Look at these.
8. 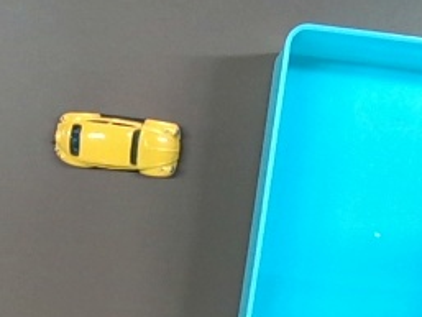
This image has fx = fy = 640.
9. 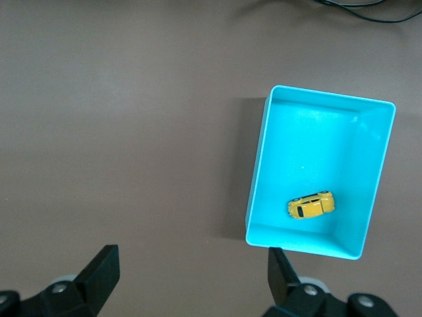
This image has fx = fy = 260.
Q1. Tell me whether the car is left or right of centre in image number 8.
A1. left

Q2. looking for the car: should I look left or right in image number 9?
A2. right

